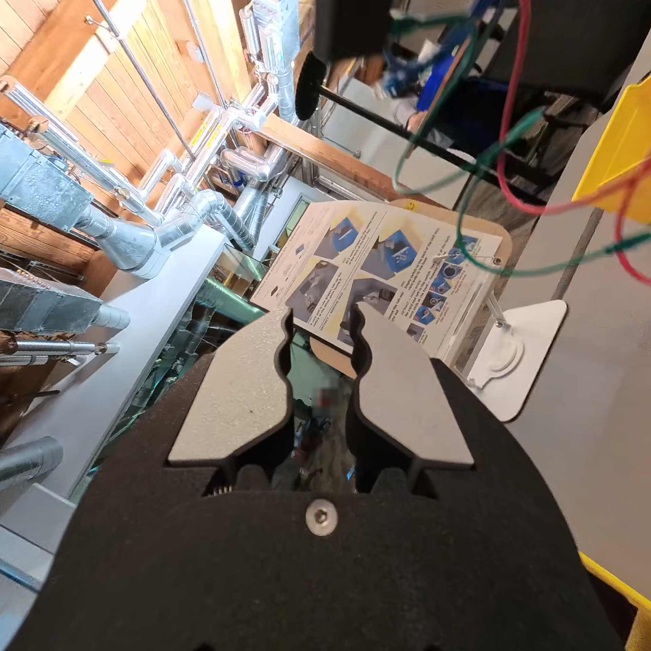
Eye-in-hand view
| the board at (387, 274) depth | 48 centimetres |
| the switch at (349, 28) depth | 19 centimetres |
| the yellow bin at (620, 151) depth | 39 centimetres |
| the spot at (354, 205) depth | 56 centimetres |
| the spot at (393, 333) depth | 11 centimetres |
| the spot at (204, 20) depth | 211 centimetres |
